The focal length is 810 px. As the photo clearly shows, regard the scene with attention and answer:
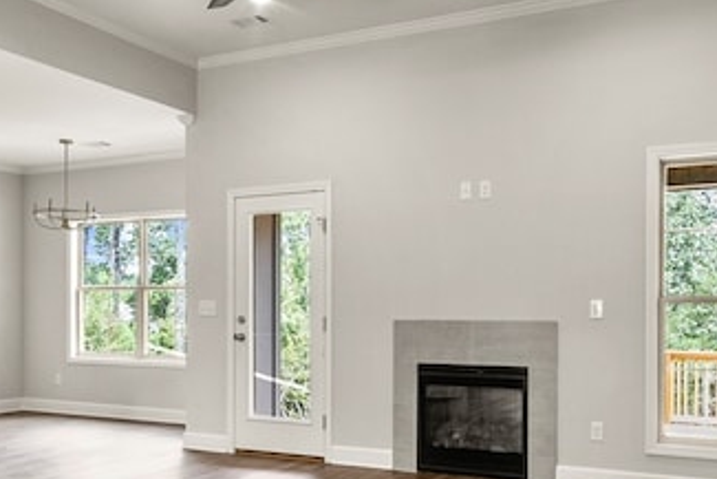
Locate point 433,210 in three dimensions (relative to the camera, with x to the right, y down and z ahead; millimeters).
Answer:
(522, -198, 5819)

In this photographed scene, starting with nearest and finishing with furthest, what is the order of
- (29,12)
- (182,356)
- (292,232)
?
(29,12), (292,232), (182,356)

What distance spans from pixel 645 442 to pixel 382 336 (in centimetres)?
188

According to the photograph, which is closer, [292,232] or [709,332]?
[709,332]

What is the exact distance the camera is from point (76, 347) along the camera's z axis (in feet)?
29.7

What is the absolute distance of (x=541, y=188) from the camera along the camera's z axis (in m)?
5.50

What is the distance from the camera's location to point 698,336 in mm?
5337

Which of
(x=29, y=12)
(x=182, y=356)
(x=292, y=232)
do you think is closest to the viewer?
(x=29, y=12)

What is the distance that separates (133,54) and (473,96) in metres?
2.51

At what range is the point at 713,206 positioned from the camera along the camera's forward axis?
5.26 m

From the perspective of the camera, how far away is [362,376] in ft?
19.6

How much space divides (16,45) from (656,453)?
4.70 metres

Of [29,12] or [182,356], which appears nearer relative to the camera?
[29,12]

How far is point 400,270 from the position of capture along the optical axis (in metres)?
5.90

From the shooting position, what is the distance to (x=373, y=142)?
19.9 ft

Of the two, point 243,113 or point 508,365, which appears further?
point 243,113

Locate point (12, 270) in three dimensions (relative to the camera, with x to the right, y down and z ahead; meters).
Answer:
(-4.10, 0.37, 9.33)

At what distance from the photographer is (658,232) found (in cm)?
520

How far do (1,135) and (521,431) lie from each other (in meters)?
5.47

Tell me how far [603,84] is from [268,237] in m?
2.70

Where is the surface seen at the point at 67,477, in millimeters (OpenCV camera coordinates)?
(-2034, 1662, 5475)

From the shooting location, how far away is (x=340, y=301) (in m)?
6.08

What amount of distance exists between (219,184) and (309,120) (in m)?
0.94
